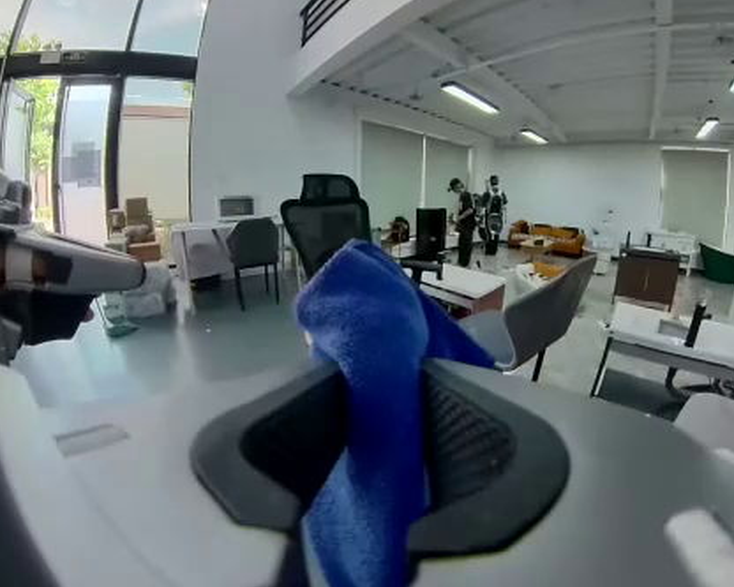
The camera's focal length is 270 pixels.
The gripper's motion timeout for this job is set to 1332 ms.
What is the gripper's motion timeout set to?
The motion timeout is set to 1332 ms.
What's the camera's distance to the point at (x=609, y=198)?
355 cm.
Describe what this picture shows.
A wide-angle view shows a blue cloth in a dark gripper, with desks, chairs, an orange sofa and people standing in the background of a large white room with tall windows.
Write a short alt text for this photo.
A blue cloth hangs between the dark gripper jaws in a bright, open office.
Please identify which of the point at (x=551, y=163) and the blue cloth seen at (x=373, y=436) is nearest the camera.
The blue cloth seen at (x=373, y=436).
